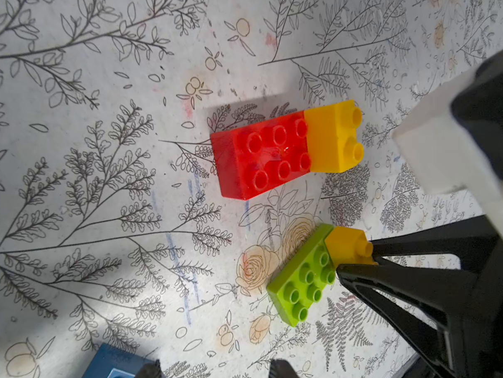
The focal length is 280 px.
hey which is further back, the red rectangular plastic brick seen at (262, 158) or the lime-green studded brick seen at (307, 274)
the lime-green studded brick
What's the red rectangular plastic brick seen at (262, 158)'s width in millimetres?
approx. 31 mm
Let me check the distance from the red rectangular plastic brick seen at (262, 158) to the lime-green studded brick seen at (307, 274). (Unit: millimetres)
approx. 80 mm
